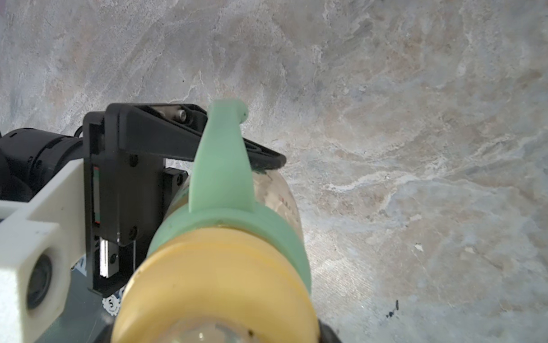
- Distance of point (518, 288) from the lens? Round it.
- Roughly 34 centimeters.
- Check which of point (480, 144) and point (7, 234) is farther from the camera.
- Point (480, 144), it's more distant.
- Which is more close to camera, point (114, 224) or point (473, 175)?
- It's point (114, 224).
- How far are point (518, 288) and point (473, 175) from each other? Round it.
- Estimated: 11 centimeters.
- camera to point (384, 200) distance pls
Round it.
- Maybe 35 centimeters.
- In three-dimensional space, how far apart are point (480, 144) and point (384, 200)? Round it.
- Best guess: 10 centimeters.
